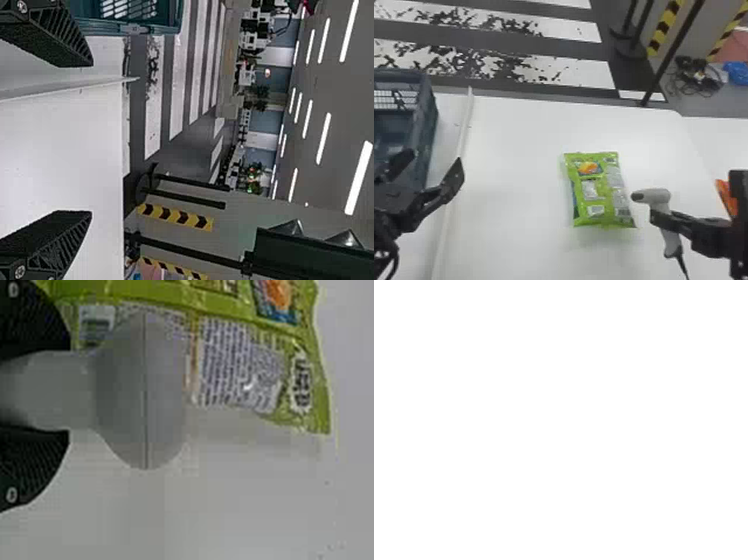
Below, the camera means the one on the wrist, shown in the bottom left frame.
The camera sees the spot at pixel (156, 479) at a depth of 32.6 cm.
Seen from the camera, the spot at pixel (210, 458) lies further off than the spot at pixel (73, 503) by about 5.0 cm.
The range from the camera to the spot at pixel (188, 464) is 33.9 cm.
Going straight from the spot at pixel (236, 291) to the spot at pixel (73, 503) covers 17.4 cm.
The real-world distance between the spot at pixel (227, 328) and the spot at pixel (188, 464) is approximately 10.3 cm.
